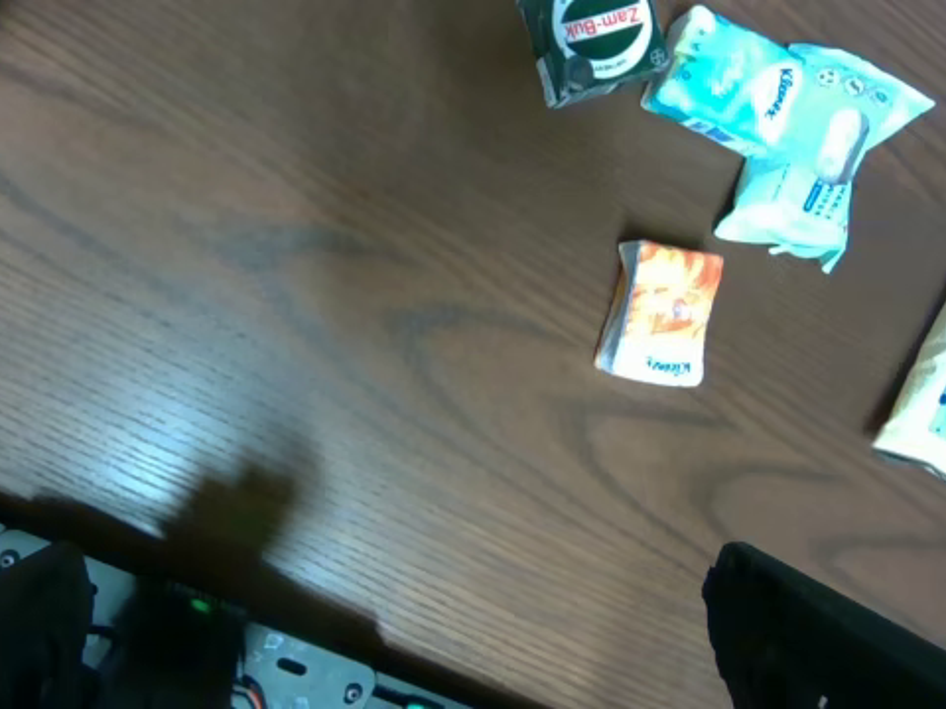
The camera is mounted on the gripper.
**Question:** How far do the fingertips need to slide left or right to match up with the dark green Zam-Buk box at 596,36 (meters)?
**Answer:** It comes to 0.105 m right.

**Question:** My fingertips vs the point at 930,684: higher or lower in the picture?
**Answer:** The fingertips are higher in the picture.

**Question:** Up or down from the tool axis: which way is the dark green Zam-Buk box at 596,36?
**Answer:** Move the gripper up.

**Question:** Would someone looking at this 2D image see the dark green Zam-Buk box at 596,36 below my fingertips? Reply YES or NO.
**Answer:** NO.

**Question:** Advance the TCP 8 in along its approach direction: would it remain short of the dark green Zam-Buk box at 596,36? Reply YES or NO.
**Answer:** YES

